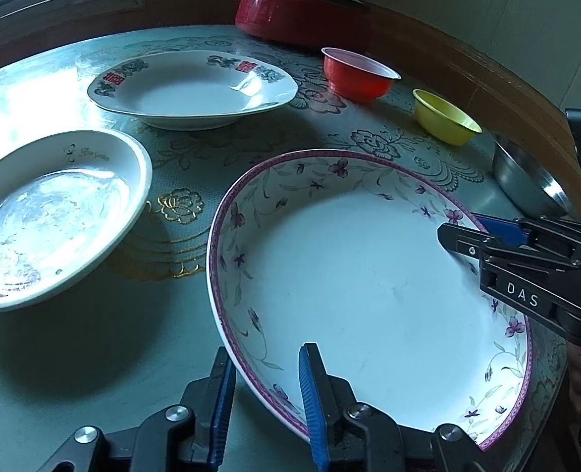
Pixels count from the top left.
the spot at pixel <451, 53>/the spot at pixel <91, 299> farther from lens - the spot at pixel <451, 53>
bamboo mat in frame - no
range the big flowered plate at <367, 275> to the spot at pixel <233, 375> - 10 cm
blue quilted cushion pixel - blue quilted cushion not found
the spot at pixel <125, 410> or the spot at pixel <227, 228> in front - the spot at pixel <125, 410>
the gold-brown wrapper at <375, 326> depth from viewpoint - no gold-brown wrapper visible
